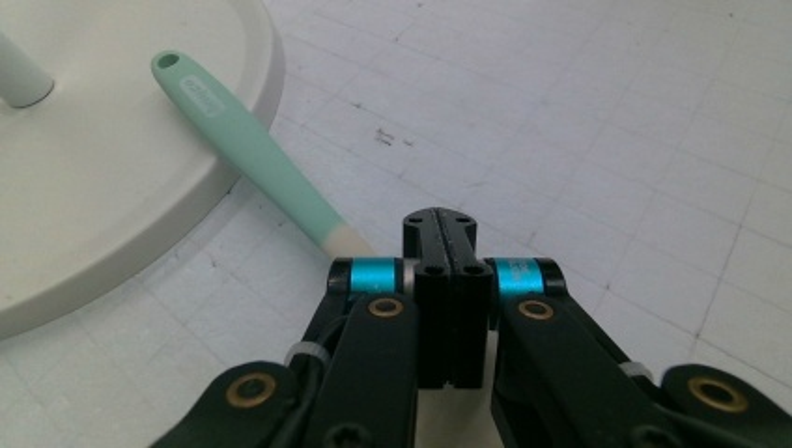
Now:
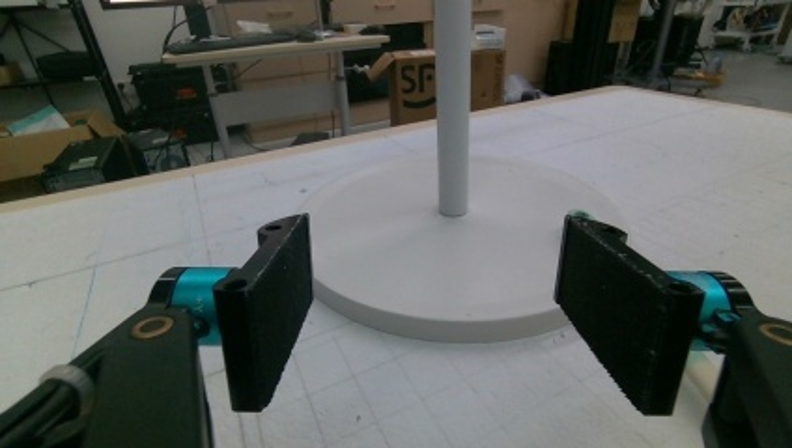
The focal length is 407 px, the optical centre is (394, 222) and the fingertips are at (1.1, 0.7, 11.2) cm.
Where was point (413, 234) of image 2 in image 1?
out of view
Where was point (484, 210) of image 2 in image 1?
[83, 77]
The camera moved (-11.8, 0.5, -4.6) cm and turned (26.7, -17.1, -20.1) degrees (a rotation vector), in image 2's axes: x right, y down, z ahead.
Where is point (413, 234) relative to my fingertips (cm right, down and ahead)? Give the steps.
In image 1: out of view, so can't triangulate
Estimated depth ≈ 24.1 cm
Right of the camera = (x - centre x) · depth / focal length = (413 - 394) · 24.1 / 407 = 1.1 cm
Down from the camera = (y - centre y) · depth / focal length = (234 - 222) · 24.1 / 407 = 0.7 cm
Offset = (right, down, depth) - fingertips = (1.1, 0.7, 24.1) - (1.1, 0.7, 11.2) = (0.0, 0.0, 12.9) cm
Between the fingers? no
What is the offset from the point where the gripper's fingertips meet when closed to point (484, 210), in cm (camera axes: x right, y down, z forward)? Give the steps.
In image 1: (83, 77)
Lens distortion: small
With the camera's turn undone = (83, 77) rotated by (-26.7, 17.1, 20.1) degrees = (282, 218)
Disparity in x = 282 - 484 = -202 px
Pixels from centre = 282 - 394 = -112 px
Depth = (focal length · move right - pixels from centre · move ahead) / disparity = (407 · (-11.8) - (-112) · (-4.6)) / (-202) = (-4802.6 - 515.2) / (-202) = -5317.8 / (-202) = 26.3 cm
Right of the camera = (x - centre x) · depth / focal length = (484 - 394) · 26.3 / 407 = 5.8 cm
Down from the camera = (y - centre y) · depth / focal length = (210 - 222) · 26.3 / 407 = -0.8 cm
Offset = (right, down, depth) - fingertips = (5.8, -0.8, 26.3) - (1.1, 0.7, 11.2) = (4.7, -1.5, 15.1) cm
Between the fingers? no
